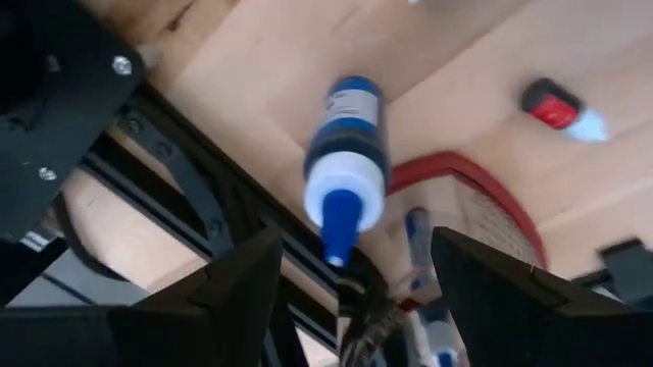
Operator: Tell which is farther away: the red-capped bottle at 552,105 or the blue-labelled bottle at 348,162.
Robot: The red-capped bottle
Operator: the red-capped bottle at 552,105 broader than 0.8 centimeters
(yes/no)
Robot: Yes
